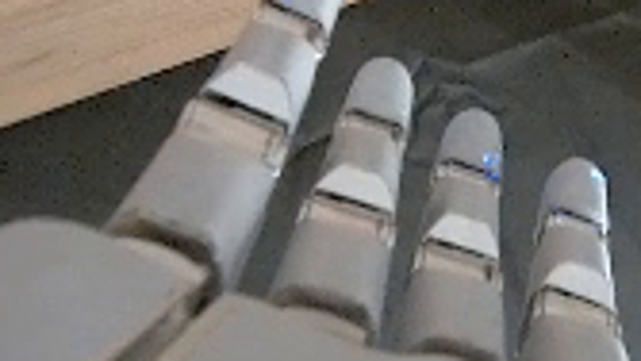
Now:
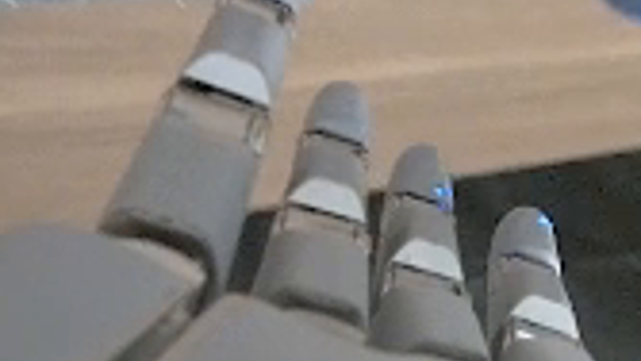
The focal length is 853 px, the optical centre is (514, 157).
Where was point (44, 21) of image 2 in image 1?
out of view
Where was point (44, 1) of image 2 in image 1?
out of view
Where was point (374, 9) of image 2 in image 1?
out of view
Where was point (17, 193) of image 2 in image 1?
[88, 46]
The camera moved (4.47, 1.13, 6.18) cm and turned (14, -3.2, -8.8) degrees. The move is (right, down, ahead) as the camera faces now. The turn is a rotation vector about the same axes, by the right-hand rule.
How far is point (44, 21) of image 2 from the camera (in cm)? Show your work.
In image 1: out of view, so can't triangulate
Depth by eye ≈ 33.1 cm
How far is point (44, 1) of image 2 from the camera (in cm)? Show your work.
In image 1: out of view, so can't triangulate
Depth by eye ≈ 32.1 cm
